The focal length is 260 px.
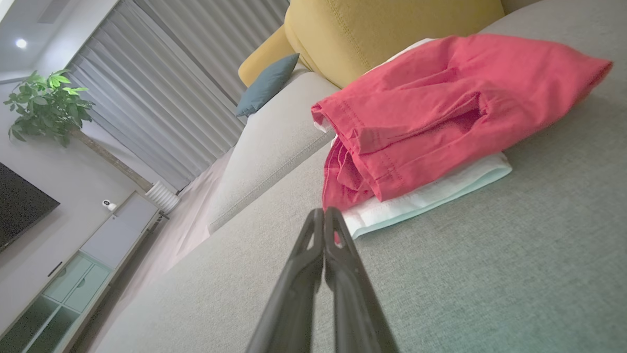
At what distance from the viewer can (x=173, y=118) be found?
12.270 ft

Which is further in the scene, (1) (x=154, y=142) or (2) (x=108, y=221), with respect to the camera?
(1) (x=154, y=142)

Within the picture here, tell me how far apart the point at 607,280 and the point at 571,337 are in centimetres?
3.2

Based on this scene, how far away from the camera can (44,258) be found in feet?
6.920

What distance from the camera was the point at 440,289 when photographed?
150 mm

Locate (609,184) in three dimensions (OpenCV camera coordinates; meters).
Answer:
(0.165, 0.004, 0.131)

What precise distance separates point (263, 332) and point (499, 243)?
153mm

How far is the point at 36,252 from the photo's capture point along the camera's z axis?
2.086m

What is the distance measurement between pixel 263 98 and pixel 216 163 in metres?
2.448

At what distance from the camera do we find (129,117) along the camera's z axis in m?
3.672

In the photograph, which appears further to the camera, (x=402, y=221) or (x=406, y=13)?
(x=406, y=13)

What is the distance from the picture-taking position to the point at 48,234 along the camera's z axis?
2.252m

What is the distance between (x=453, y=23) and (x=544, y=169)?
0.457 m

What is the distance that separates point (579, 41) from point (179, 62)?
13.160 ft

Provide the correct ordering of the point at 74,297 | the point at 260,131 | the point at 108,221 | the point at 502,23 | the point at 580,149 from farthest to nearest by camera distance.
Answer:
the point at 108,221 > the point at 74,297 > the point at 260,131 > the point at 502,23 > the point at 580,149

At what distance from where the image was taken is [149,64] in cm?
343.2

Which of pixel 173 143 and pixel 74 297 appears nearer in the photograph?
pixel 74 297

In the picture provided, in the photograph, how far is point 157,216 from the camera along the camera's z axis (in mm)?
3004

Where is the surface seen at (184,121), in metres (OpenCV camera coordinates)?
(-1.835, -0.772, 3.772)

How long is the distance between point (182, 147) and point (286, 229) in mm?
4130

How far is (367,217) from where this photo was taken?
205 millimetres

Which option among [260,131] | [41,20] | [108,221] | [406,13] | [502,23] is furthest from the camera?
[41,20]

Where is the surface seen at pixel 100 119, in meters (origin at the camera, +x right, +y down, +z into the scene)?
(-2.950, -0.795, 3.656)
